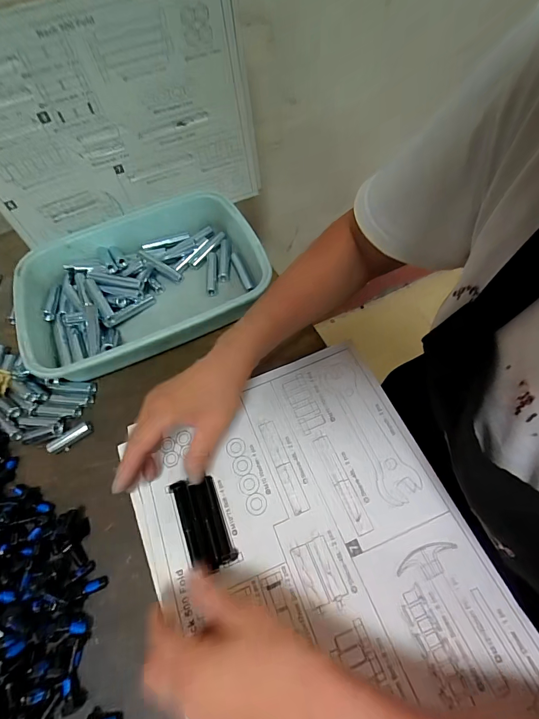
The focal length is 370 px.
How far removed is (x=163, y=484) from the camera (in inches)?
14.85

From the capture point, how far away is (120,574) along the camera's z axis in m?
0.353

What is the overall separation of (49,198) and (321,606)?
1.985 ft

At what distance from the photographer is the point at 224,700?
22.8cm

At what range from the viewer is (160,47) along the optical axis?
44.7 centimetres

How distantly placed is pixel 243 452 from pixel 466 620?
0.238 meters

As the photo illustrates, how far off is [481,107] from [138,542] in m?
0.454

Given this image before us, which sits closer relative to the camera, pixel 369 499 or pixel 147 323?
pixel 369 499

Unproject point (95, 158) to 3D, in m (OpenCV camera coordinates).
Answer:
(-0.241, -0.279, 0.508)

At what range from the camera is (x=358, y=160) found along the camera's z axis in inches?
38.36

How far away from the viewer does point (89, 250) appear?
54.8 centimetres

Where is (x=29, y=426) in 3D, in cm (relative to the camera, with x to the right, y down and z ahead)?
(-28.4, 7.9, 43.4)

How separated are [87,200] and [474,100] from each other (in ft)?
1.676

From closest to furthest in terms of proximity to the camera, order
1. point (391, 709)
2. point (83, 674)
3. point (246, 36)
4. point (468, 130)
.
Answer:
point (391, 709), point (468, 130), point (83, 674), point (246, 36)

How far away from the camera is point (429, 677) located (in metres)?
0.284

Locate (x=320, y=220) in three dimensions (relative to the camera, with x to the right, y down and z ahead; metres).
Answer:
(0.143, -0.391, 1.029)

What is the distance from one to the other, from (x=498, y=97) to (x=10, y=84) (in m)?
0.492

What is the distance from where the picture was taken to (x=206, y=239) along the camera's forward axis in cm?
57.7

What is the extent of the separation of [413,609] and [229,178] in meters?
0.619

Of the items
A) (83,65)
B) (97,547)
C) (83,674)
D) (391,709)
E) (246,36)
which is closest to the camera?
(391,709)

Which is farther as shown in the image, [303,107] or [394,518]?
[303,107]

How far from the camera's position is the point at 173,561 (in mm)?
342

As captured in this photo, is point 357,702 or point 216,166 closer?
point 357,702
